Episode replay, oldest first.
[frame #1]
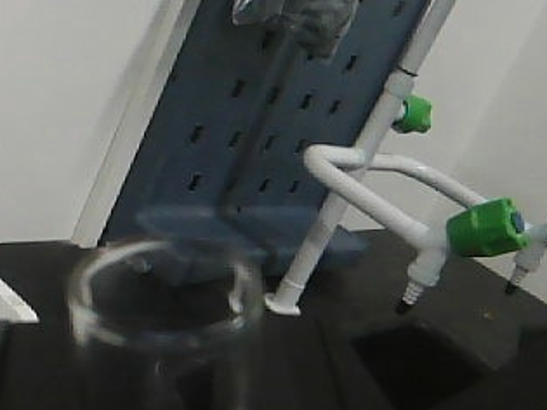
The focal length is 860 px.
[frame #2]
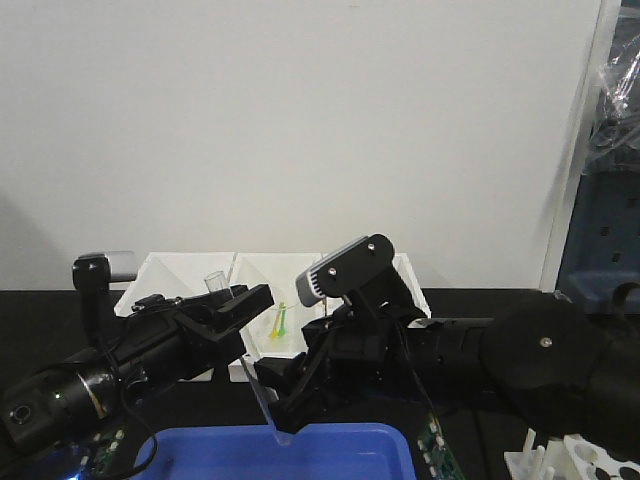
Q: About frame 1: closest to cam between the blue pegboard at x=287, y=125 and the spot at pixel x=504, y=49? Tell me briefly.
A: The closer one is the blue pegboard at x=287, y=125.
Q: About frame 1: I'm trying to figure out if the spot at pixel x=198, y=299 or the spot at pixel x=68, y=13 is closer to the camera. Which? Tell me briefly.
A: That would be the spot at pixel x=198, y=299.
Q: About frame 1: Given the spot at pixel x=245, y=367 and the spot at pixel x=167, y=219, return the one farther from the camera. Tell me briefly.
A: The spot at pixel x=167, y=219.
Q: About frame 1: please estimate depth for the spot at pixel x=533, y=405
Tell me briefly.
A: I'd say 225 millimeters.
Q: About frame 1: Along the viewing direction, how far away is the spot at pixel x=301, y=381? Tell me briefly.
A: 95 millimeters from the camera.
